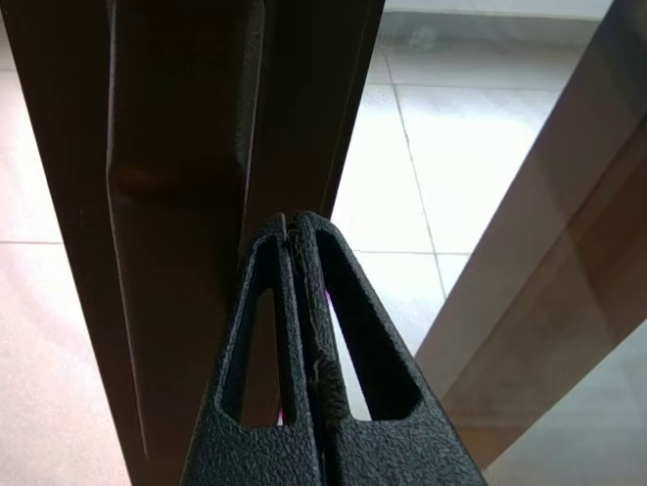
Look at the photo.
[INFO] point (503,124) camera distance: 5.8 feet.
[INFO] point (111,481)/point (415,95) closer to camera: Point (111,481).
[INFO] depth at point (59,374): 3.7 feet.
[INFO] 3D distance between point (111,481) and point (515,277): 3.1 feet.
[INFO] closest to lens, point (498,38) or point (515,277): Point (515,277).
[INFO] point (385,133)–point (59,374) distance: 3.3 feet.
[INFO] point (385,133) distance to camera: 5.5 feet.
